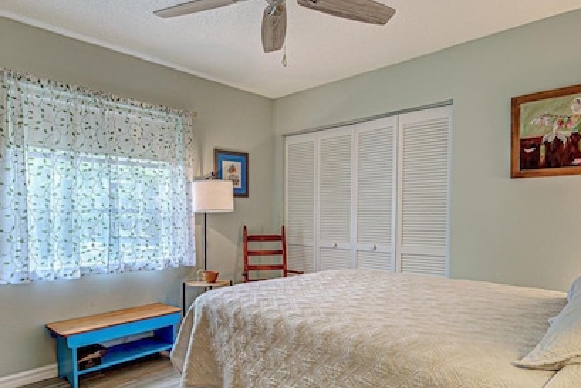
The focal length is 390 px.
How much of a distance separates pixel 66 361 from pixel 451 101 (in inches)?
142

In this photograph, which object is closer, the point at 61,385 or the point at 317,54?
the point at 61,385

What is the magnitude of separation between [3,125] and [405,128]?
3.18 m

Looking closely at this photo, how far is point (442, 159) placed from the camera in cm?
350

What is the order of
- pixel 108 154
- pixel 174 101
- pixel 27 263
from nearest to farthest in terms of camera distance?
pixel 27 263, pixel 108 154, pixel 174 101

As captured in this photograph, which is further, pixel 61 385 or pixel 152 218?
pixel 152 218

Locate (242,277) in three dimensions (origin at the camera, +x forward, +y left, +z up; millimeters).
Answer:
(4198, 537, -924)

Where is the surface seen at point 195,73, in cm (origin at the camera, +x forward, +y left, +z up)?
(384, 92, 113)

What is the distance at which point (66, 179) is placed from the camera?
111 inches

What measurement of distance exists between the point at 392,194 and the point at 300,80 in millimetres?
1480

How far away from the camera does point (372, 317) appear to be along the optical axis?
1.62m

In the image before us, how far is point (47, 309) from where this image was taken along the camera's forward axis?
2727mm

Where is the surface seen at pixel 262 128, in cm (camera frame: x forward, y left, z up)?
(459, 34, 73)

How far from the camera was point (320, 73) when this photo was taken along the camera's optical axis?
3957mm

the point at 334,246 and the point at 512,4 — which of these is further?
the point at 334,246

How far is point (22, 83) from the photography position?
2.67 meters

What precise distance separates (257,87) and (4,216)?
2.74m

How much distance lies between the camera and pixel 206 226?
390 cm

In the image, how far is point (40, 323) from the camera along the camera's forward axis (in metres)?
2.69

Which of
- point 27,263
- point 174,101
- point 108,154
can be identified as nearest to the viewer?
point 27,263

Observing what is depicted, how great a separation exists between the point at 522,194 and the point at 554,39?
1057 mm

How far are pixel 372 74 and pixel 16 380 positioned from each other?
3.87 meters

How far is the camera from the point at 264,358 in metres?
1.65
